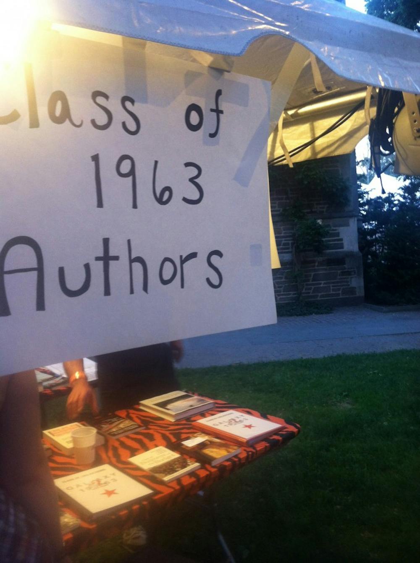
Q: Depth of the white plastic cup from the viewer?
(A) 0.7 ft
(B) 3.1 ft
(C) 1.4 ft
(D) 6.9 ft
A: D
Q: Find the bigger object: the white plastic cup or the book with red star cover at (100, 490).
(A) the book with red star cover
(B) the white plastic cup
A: A
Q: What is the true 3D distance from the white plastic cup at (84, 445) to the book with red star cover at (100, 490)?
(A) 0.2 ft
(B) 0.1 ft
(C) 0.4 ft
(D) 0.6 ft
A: D
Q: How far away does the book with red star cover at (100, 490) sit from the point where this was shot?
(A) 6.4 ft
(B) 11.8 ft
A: A
